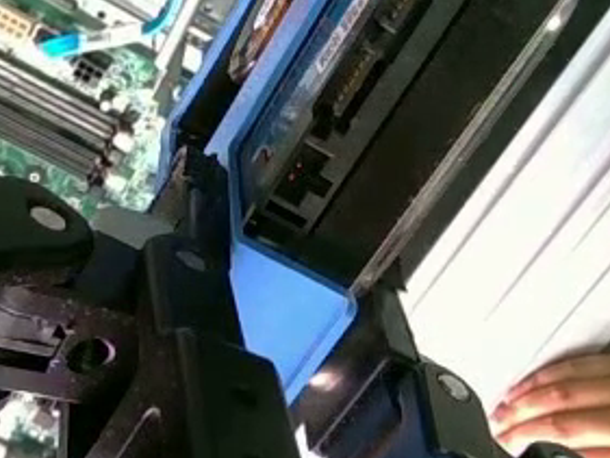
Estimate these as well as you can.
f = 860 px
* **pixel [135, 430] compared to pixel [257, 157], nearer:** Pixel [135, 430]
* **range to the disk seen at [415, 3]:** 127 mm
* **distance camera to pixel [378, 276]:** 141 mm
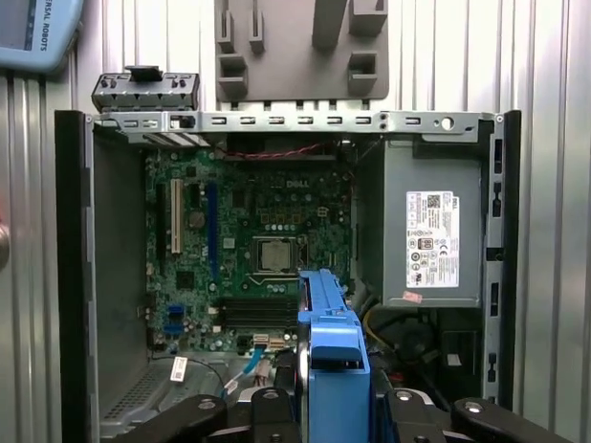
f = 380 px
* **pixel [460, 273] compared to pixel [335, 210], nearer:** Pixel [460, 273]
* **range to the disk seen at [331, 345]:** 133 mm
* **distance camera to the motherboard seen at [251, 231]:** 448 mm
